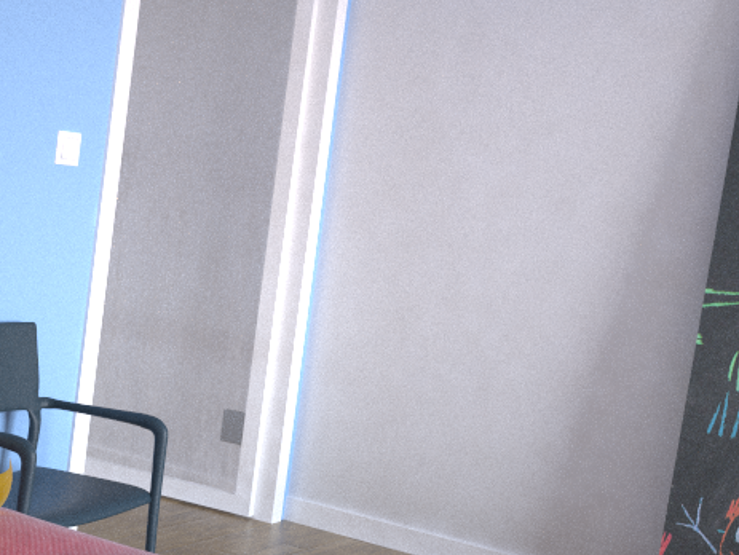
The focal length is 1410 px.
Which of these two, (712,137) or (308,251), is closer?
(712,137)

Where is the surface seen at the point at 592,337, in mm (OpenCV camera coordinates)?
(638, 171, 4020)

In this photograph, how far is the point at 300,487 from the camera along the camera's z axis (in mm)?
4505

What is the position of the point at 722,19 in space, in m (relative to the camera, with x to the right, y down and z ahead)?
(0.96, -0.70, 3.84)

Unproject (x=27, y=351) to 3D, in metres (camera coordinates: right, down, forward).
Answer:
(-0.80, 0.17, 3.31)

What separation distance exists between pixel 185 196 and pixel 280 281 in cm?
44

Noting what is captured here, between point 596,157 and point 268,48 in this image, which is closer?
point 596,157

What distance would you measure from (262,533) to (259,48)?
4.95 ft

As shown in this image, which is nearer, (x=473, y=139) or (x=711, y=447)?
(x=711, y=447)

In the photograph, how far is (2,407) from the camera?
324 cm

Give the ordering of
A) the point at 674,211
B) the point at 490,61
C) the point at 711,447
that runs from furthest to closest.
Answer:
the point at 490,61 → the point at 674,211 → the point at 711,447

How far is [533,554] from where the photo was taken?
4.11 metres

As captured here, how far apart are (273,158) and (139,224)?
1.78 ft

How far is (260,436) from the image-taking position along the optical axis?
4455 mm

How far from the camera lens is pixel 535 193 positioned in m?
4.11

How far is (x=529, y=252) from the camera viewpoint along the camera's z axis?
4.12 m

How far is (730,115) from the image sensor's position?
12.6 ft

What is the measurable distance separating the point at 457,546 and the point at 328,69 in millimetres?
1503

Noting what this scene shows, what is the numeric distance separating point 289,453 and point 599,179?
4.36ft

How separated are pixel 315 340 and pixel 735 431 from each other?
4.63 feet

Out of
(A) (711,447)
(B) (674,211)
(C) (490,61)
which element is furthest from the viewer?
(C) (490,61)

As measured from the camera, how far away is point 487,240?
13.7 feet

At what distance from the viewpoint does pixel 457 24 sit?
13.9 ft
